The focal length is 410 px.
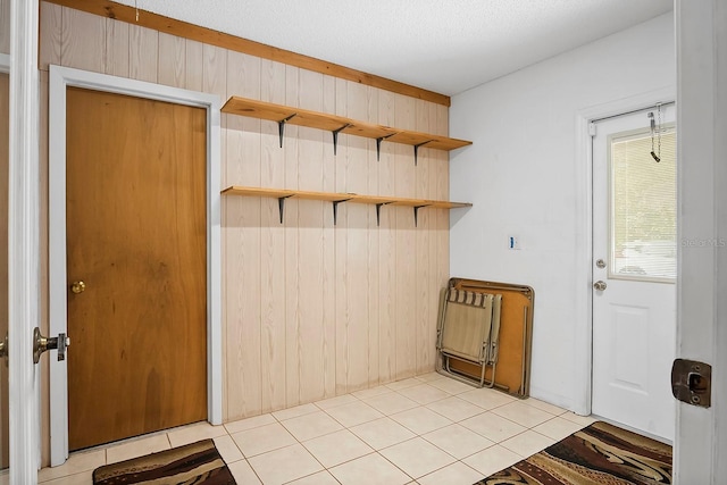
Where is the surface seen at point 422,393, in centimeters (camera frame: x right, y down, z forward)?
(47, 121, 328)

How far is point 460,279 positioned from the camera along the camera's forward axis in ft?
12.4

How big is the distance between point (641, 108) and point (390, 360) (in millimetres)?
2602

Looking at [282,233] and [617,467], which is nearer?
[617,467]

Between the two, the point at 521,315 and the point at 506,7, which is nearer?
the point at 506,7

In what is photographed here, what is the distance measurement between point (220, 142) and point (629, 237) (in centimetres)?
279

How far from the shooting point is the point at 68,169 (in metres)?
2.30

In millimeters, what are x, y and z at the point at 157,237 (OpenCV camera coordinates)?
(-1291, -28, 2562)

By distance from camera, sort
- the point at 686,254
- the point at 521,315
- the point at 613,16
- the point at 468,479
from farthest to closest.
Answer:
the point at 521,315
the point at 613,16
the point at 468,479
the point at 686,254

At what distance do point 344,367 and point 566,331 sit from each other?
5.58ft

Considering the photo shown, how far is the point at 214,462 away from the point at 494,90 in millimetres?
3417

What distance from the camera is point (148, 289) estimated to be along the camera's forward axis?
254cm

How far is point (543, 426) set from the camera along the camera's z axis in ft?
8.87

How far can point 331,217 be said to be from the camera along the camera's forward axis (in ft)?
10.5

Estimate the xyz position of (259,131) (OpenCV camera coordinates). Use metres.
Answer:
(-0.73, -0.78, 2.88)

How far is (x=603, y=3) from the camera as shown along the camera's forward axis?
237 cm

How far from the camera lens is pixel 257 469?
2193mm

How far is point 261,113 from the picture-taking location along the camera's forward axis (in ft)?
9.11

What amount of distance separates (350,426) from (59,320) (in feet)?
5.97

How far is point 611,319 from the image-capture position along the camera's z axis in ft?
9.21

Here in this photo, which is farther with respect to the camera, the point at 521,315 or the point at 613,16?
the point at 521,315

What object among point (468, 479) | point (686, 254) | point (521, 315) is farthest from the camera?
point (521, 315)

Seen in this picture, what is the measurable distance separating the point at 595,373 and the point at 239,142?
9.73 feet
